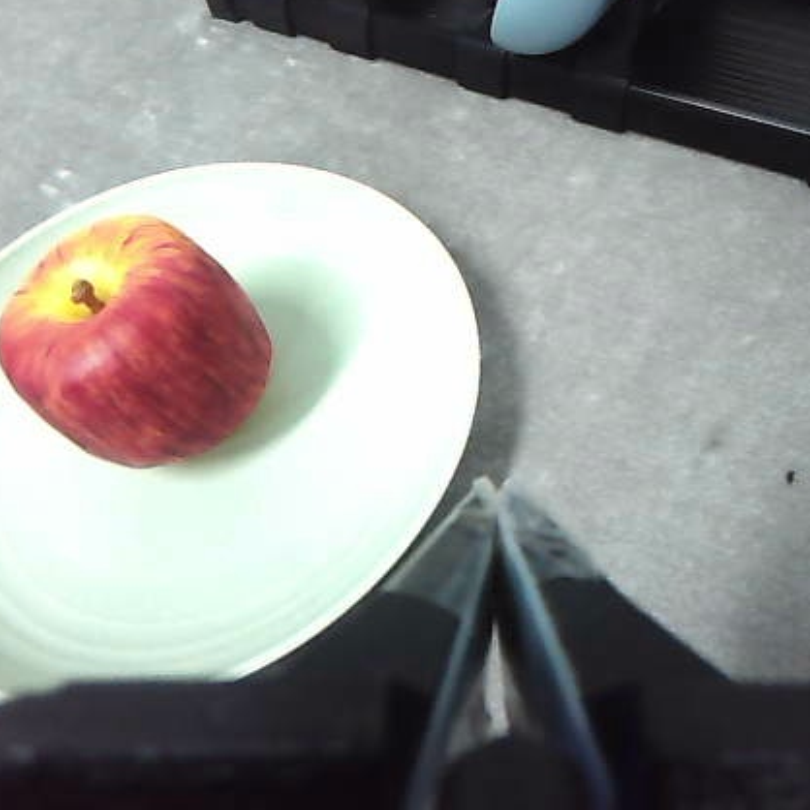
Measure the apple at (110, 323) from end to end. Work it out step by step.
Physical size: about 7.3 cm
Edges: (40, 262), (233, 429)
Apparent size = sqrt((233 - 40)^2 + (429 - 262)^2) = 255 px
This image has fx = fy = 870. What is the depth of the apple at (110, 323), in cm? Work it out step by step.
Depth = focal length * physical size / apparent size = 870 * 7.3 / 255 = 24.9 cm
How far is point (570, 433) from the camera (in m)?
0.283
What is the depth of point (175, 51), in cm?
41.7
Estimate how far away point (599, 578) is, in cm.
10.1
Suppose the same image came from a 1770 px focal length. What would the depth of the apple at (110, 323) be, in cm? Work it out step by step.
Depth = focal length * physical size / apparent size = 1770 * 7.3 / 255 = 50.7 cm
